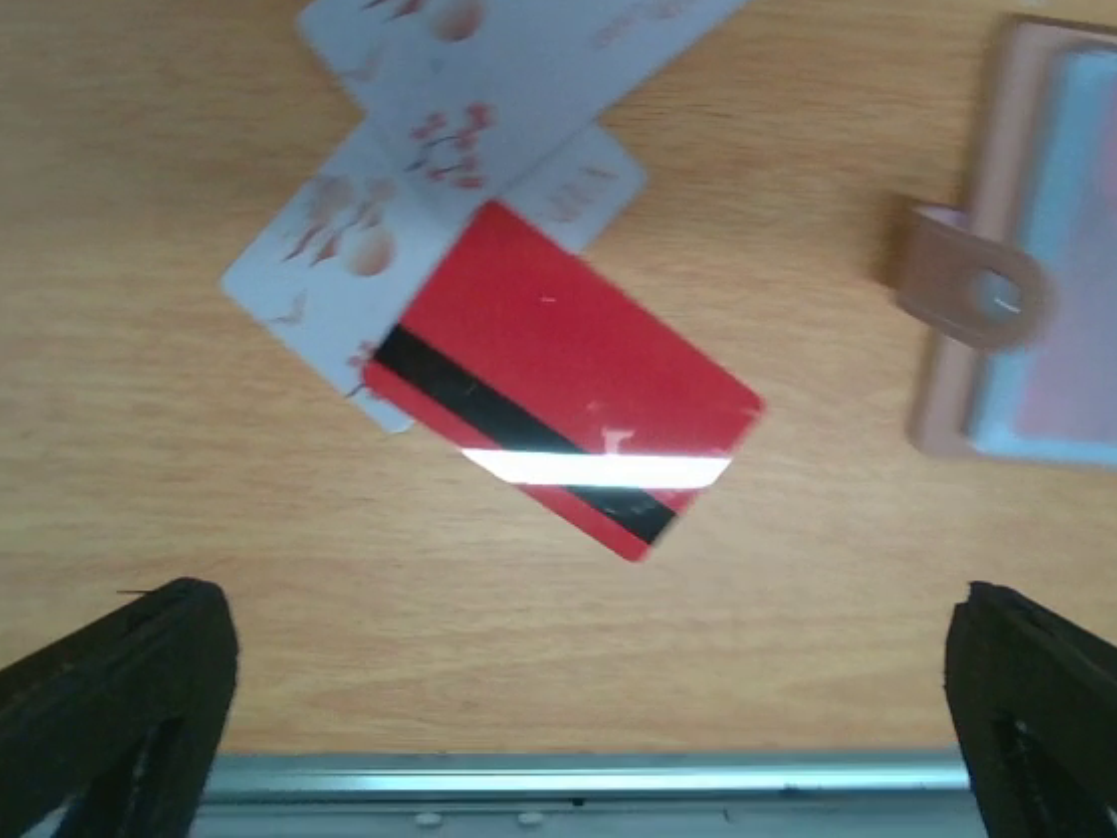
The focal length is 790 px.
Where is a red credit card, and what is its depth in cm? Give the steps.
Pixel: (521, 356)
Edges: (425, 288), (705, 487)
Span in the image = √((705 − 425)² + (487 − 288)²) = 344 px
Actual span ≈ 8.5 cm
Distance from the camera = focal length × actual span ÷ span in the image = 790 × 8.5 ÷ 344 = 19.5 cm
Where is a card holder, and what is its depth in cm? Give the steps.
Pixel: (1075, 296)
Edges: (1065, 25), (1065, 461)
Span in the image = 461 − 25 = 436 px
Actual span ≈ 10.5 cm
Distance from the camera = focal length × actual span ÷ span in the image = 790 × 10.5 ÷ 436 = 19.0 cm
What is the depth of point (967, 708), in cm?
8.8
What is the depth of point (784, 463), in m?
0.200
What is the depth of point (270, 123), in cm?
17.0
